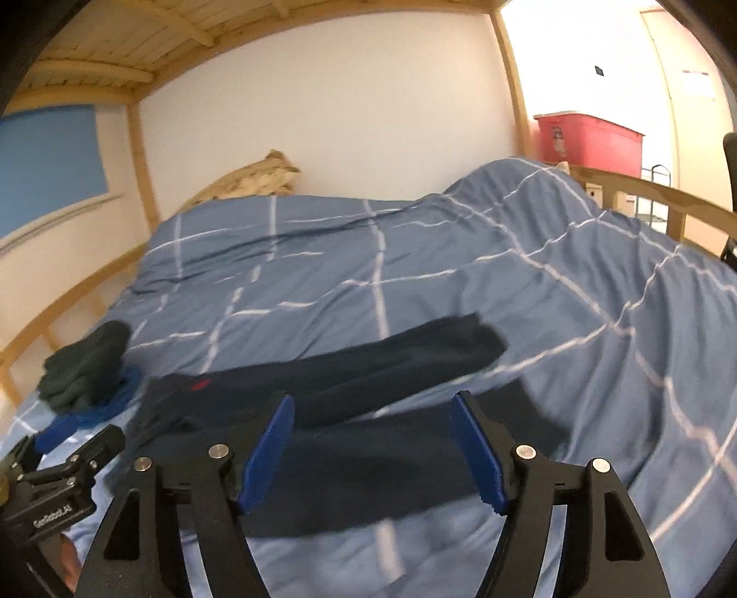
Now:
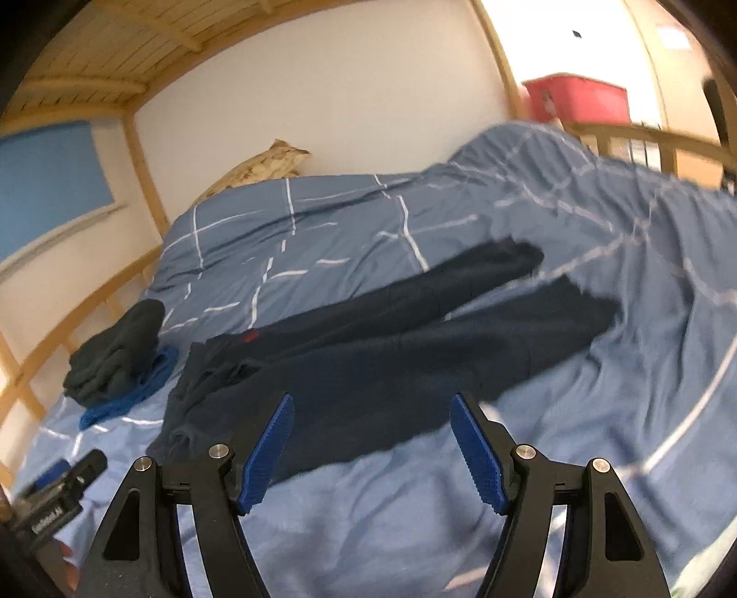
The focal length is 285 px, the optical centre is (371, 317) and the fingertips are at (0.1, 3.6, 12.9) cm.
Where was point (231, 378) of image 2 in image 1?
[177, 428]
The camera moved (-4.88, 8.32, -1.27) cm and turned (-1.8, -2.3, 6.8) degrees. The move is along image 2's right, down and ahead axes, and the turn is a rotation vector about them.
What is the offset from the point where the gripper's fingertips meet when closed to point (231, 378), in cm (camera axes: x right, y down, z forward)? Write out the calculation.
Same point in image 1: (177, 428)
Lens distortion: too large to triangulate
Depth by eye: about 29.6 cm
Right of the camera: about -16.3 cm
Down from the camera: about 7.1 cm
From the fingertips = (right, down, depth) - fingertips = (-16.3, 7.1, 29.6) - (0.1, 3.6, 12.9) = (-16.4, 3.5, 16.7) cm
Would the fingertips close on that exact spot? no
